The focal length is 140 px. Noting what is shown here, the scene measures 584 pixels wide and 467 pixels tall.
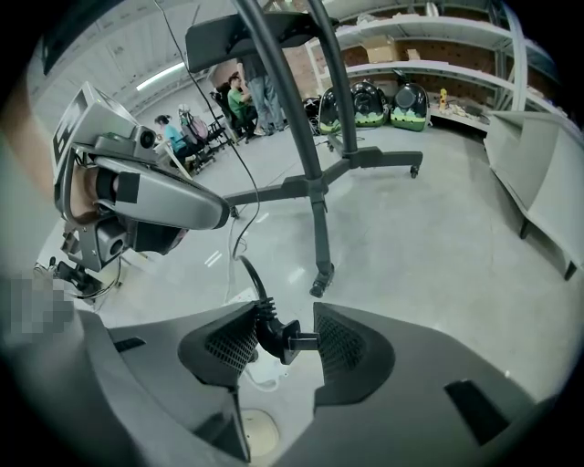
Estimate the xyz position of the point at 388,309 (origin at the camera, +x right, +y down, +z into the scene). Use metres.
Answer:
(0.215, 0.165, 0.246)

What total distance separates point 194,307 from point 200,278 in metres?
0.116

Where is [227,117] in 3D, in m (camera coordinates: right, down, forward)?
(-1.154, -2.180, 1.997)

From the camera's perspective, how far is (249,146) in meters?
1.931

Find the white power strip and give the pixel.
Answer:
(260,375)

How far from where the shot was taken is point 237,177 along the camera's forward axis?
1.086 metres

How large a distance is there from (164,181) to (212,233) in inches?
25.66

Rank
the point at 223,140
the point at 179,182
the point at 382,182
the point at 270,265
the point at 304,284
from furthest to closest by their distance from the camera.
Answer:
the point at 223,140 → the point at 382,182 → the point at 270,265 → the point at 304,284 → the point at 179,182

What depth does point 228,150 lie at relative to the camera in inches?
102.12

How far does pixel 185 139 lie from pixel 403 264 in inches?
115.87

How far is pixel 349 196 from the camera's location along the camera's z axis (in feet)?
1.641

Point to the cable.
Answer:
(255, 280)

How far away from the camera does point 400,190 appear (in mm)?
438

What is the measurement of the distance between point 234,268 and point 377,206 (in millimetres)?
539

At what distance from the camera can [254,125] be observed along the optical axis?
7.125ft

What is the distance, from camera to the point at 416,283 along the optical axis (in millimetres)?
251

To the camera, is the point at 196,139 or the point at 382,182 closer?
the point at 382,182

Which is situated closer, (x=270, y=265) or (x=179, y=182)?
(x=179, y=182)

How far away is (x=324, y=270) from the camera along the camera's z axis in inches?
10.37

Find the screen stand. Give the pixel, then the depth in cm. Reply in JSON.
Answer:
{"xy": [316, 191], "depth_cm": 35.9}
